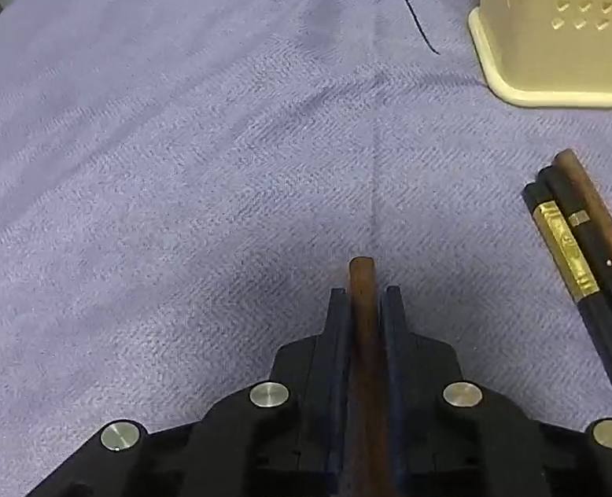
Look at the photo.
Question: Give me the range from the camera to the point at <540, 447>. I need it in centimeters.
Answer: roughly 6.3 centimeters

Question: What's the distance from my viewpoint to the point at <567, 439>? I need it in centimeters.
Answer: roughly 7.0 centimeters

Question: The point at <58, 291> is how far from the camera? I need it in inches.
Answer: roughly 5.6 inches

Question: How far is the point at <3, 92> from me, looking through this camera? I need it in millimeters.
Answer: roughly 197 millimeters

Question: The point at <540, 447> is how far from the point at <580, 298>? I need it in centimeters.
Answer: roughly 7.3 centimeters

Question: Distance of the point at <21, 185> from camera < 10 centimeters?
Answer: no

